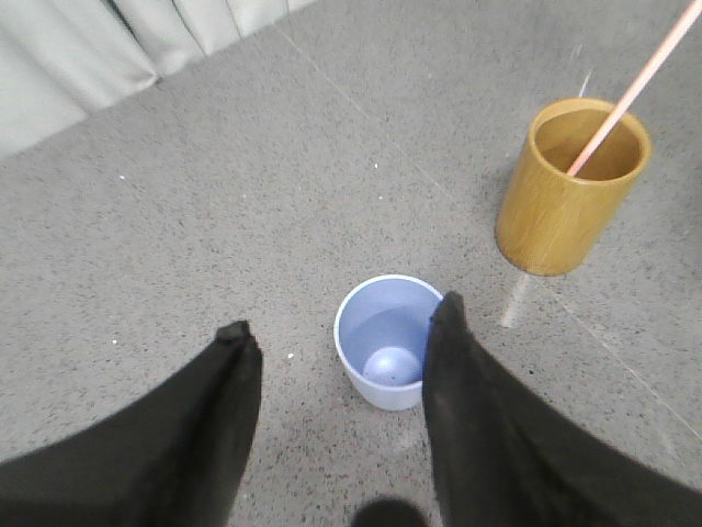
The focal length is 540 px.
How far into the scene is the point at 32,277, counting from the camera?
It's roughly 50.2 cm from the lens.
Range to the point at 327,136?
56.8 cm or so.
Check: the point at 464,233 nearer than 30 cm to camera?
no
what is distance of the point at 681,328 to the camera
The point at 681,328 sits about 43.8 cm away.
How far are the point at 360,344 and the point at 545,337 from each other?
About 15.7 cm.
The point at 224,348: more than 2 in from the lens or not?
yes
